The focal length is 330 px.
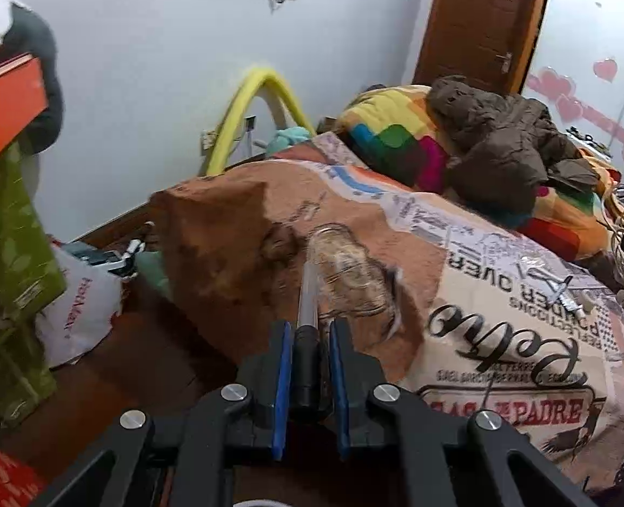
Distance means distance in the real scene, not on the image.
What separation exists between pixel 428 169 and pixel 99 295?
2.973 feet

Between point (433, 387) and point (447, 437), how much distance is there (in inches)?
13.75

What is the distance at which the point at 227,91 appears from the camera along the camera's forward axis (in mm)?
1180

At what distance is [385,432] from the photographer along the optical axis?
6.9 cm

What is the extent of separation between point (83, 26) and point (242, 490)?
1.209 meters

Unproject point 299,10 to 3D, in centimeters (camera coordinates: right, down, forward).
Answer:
(-5.6, -111.7, 122.8)

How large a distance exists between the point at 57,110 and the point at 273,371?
81.7 cm

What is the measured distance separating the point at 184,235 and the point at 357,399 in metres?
0.470

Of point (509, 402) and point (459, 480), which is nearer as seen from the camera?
point (459, 480)

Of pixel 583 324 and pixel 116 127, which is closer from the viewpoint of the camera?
pixel 583 324

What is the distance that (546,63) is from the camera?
5.061 ft

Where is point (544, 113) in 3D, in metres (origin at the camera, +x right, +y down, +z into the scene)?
(0.656, -0.389, 0.704)

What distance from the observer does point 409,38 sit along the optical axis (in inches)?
94.52

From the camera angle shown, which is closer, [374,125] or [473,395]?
[473,395]

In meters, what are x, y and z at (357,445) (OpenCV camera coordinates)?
(0.010, 0.044, 0.066)

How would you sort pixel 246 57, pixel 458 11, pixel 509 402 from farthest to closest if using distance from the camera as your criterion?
pixel 458 11 → pixel 246 57 → pixel 509 402

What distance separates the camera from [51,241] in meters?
0.633

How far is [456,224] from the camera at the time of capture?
589mm

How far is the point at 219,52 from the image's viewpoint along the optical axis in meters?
1.038

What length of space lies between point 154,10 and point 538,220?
1.219m

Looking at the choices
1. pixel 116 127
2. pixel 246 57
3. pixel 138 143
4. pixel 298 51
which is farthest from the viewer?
pixel 298 51

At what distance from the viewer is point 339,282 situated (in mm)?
410

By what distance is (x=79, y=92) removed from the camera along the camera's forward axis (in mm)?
686
